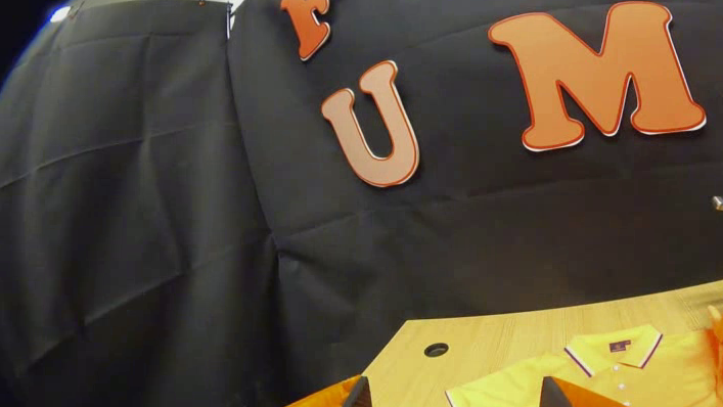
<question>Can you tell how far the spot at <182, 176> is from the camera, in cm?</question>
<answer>about 89.3 centimeters</answer>
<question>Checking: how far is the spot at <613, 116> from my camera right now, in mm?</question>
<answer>about 467 millimeters</answer>
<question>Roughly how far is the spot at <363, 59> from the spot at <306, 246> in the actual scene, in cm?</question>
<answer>about 62.0 centimeters</answer>
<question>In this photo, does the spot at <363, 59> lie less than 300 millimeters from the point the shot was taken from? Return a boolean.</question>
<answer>false</answer>
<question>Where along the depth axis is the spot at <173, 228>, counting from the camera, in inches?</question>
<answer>about 32.8 inches</answer>
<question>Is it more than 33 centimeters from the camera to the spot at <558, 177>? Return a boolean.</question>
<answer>true</answer>
